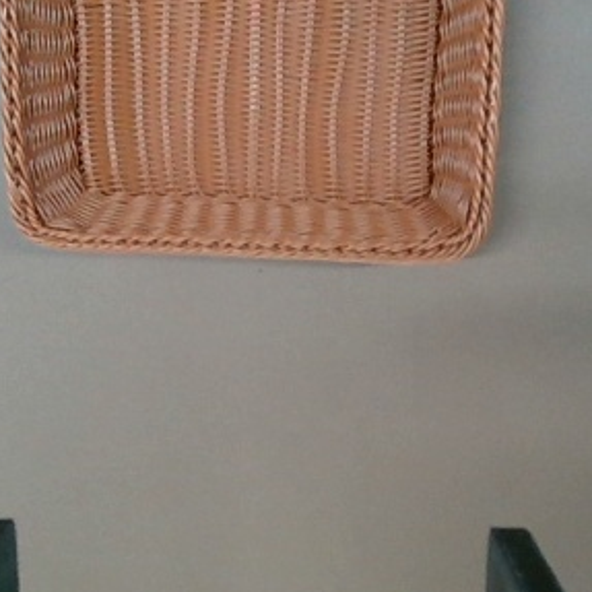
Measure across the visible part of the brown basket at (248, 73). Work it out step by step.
True span ≈ 34.2 cm
Opposite edges: (3, 68), (498, 82)
Apparent span = √((498 − 3)² + (82 − 68)²) = 495 px
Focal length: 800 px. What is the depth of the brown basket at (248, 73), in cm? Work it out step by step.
Depth = focal length × true span / apparent span = 800 × 34.2 / 495 = 55.3 cm
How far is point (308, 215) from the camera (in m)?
0.609
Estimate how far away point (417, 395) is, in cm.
65.0
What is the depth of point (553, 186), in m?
0.616
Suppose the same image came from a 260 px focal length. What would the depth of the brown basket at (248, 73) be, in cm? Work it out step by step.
Depth = focal length × true span / apparent span = 260 × 34.2 / 495 = 18.0 cm
